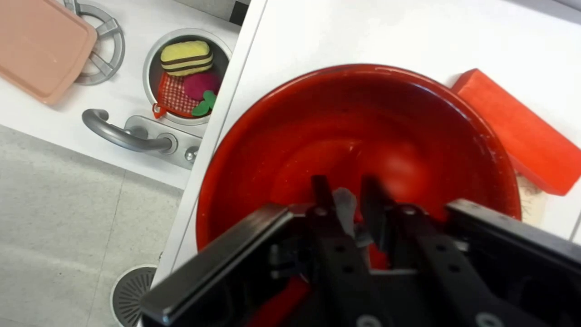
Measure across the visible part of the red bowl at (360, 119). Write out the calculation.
True span ≈ 13.5 cm
Edge pixels: (211, 162), (496, 136)
Apparent span = sqrt((496 - 211)^2 + (162 - 136)^2) = 286 px
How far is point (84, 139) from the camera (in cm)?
59.4
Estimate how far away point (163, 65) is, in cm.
57.8
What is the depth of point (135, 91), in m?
0.59
